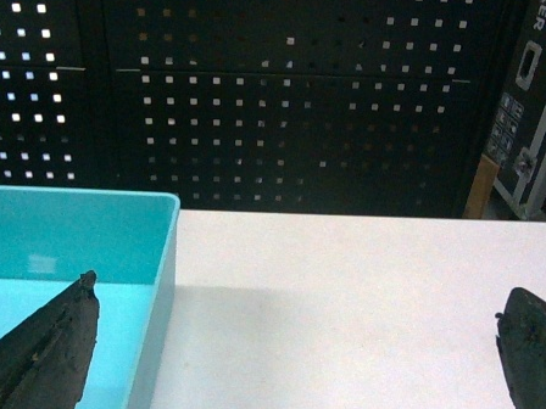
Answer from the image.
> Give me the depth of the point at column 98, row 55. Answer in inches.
Around 28.2 inches
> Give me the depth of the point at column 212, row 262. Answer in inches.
Around 19.3 inches
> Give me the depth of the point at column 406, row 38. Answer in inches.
Around 28.6 inches
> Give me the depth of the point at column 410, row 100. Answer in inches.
Around 30.8 inches
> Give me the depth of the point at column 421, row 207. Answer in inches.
Around 35.1 inches
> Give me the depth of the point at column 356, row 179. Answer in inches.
Around 33.7 inches
